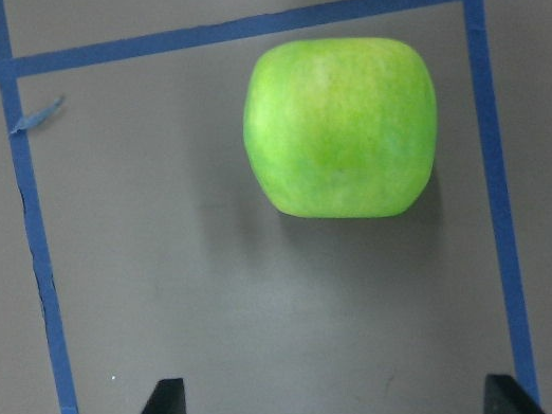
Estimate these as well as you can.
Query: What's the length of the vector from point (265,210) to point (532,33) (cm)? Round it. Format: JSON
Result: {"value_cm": 16}
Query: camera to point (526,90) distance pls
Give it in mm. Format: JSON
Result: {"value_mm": 238}
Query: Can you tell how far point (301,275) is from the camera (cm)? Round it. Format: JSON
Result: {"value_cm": 25}
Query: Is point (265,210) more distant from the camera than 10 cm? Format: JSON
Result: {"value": true}
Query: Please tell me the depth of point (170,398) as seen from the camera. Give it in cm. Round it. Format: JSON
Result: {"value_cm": 13}
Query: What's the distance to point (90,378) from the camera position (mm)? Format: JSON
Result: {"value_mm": 265}
